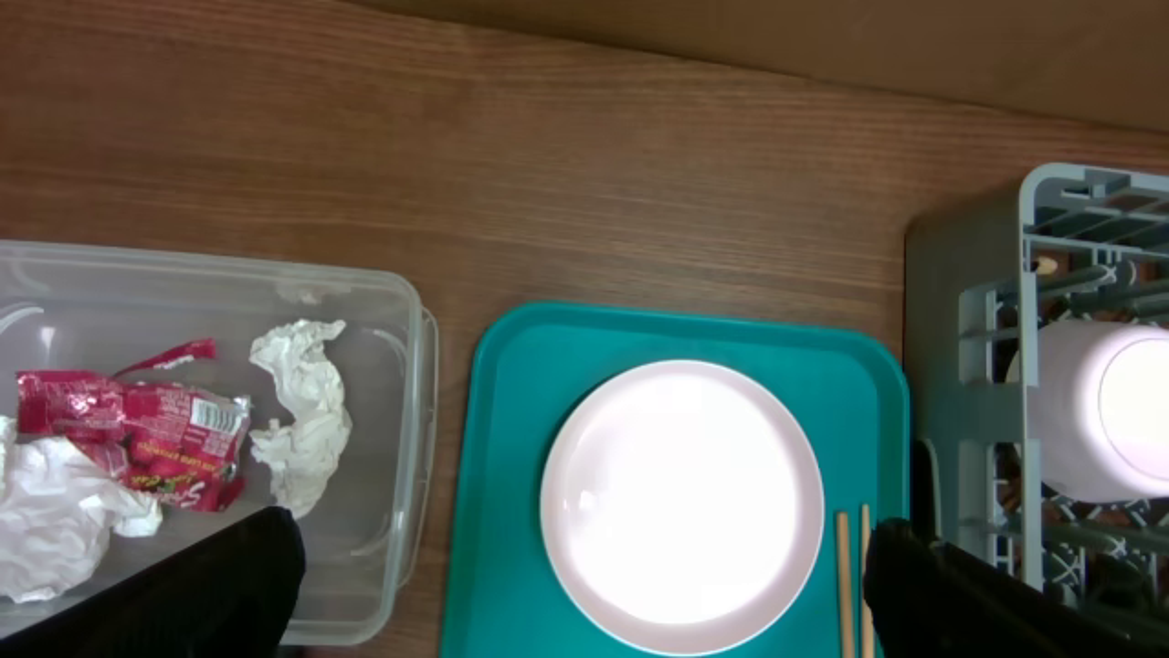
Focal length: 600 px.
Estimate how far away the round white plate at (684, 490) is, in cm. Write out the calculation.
Actual size ≈ 18.5 cm
Opposite edges: (541, 508), (822, 508)
Size in pixels = 822 - 541 = 281 px
Depth = focal length × actual size / size in pixels = 600 × 18.5 / 281 = 39.5 cm
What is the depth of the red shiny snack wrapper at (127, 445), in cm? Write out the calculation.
Actual size ≈ 6.0 cm
Opposite edges: (121, 481), (139, 382)
Size in pixels = √((139 - 121)² + (481 - 382)²) = 101 px
Depth = focal length × actual size / size in pixels = 600 × 6.0 / 101 = 35.6 cm
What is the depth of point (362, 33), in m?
0.441
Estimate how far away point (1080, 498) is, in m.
0.369
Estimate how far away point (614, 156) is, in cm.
44.1
